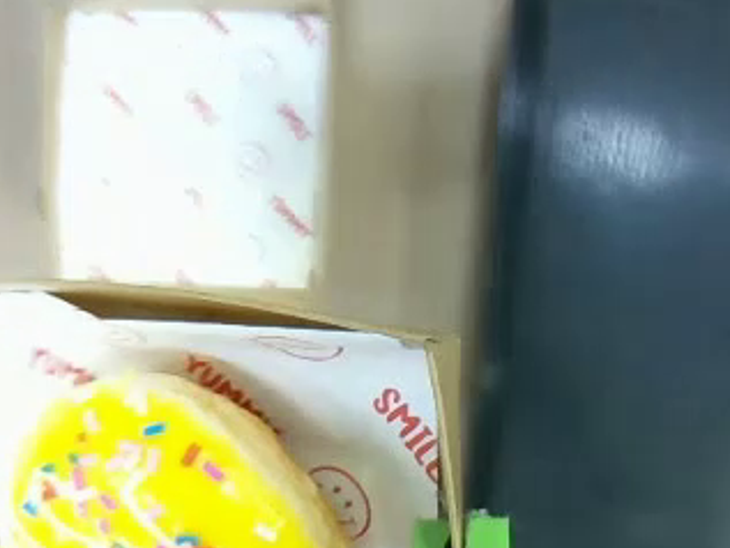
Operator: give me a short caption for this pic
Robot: Sprinkled treat in an open takeaway box
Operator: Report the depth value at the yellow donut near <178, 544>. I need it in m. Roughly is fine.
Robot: 0.14 m
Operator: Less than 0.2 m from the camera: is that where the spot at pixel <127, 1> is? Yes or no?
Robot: no
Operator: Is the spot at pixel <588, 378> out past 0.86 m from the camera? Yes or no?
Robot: no
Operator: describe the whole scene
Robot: An open cardboard box lined with white paper printed in red holds a donut with yellow icing and colorful sprinkles. Its lid is open and has a clear window with similar printed paper visible through it. A dark surface runs down the right side, and two bright green tips poke in at the bottom edge.
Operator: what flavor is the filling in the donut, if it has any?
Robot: Can't tell from the photo, since only the outside of the donut is visible.
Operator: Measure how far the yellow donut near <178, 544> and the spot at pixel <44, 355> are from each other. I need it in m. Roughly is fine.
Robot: 0.04 m
